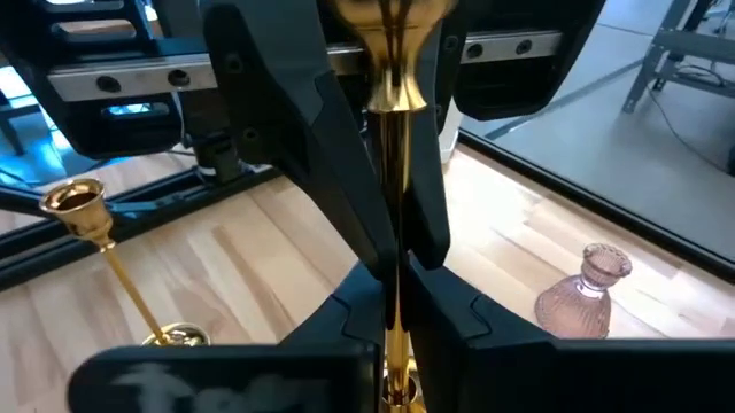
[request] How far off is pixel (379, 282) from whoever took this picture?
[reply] 0.082 m
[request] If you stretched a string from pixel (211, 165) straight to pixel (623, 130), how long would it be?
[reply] 2.775 m
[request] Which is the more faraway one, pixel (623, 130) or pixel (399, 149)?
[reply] pixel (623, 130)
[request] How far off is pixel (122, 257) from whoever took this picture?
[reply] 0.429 m
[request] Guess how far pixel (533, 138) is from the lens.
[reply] 2.345 m
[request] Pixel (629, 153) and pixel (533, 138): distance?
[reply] 0.560 m
